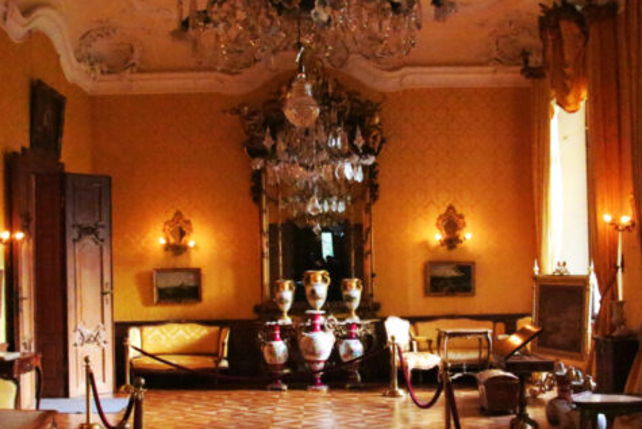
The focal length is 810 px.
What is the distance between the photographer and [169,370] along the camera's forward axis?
491 inches

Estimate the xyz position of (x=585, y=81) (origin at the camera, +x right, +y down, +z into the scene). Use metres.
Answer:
(3.37, -1.68, 10.38)

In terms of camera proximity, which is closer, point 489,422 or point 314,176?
point 489,422

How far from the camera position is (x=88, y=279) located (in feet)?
37.1

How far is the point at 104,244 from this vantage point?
459 inches

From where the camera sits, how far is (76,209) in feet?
36.6

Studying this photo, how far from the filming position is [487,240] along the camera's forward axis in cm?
1358

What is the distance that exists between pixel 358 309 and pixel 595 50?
554cm

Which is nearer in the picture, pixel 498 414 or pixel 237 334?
pixel 498 414

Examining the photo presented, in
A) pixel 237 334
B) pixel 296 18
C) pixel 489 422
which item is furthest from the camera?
pixel 237 334

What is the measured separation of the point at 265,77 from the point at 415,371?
5.47 m

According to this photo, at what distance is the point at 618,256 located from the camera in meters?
9.37

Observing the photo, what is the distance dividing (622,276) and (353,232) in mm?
5031

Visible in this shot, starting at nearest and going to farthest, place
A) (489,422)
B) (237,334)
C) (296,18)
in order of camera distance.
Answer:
(296,18) < (489,422) < (237,334)

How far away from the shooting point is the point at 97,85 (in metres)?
13.7

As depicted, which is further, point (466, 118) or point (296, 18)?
point (466, 118)

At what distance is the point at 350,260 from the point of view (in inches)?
527

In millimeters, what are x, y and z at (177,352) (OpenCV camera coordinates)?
(-2301, 2217, 12990)

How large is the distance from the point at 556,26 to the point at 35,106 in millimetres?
7054

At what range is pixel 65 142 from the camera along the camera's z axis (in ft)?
41.0

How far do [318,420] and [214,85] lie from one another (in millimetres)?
6487

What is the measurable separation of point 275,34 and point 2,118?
5.09 metres

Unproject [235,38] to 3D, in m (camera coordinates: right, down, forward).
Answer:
(-0.69, -1.41, 6.62)
